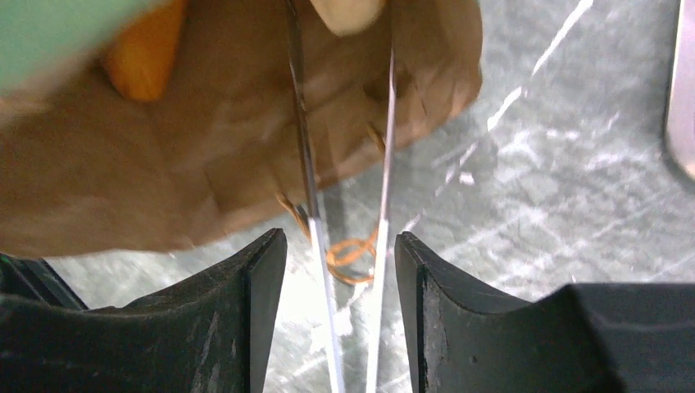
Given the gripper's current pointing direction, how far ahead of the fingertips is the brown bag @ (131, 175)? 0.063 metres.
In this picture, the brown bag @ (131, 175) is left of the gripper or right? Left.
